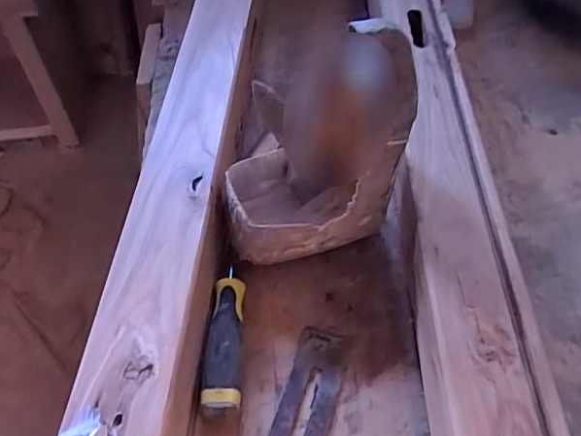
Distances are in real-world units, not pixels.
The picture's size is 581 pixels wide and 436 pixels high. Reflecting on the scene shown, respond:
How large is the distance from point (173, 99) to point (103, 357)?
0.309m

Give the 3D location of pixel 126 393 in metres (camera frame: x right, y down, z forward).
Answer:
(-0.118, 0.127, 0.394)

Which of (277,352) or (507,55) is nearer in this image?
(277,352)

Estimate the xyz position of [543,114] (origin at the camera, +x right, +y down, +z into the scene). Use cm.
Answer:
(31.0, -12.7, 66.9)

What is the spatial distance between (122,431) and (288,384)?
147 millimetres

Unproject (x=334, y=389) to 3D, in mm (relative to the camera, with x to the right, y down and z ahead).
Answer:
(38, 147, 468)

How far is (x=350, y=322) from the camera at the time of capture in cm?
51.3

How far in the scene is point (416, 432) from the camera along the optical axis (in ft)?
1.462

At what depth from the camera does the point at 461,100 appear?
55.1 centimetres

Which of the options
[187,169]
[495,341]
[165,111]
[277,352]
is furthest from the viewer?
[165,111]

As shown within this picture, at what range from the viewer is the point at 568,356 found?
0.473 meters

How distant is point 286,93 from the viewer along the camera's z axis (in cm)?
79.2

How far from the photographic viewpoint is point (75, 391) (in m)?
0.406

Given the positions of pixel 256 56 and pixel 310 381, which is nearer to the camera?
pixel 310 381

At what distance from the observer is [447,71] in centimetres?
58.8

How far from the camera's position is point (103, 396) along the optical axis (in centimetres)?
39.6

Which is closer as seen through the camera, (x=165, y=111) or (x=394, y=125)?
(x=394, y=125)

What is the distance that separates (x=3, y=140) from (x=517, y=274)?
1.822 meters

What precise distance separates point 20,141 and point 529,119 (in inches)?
66.11

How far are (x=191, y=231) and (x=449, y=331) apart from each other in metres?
0.237

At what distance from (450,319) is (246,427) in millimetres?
189

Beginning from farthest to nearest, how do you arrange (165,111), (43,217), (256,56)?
(43,217) > (256,56) > (165,111)

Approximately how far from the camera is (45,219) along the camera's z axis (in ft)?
5.328
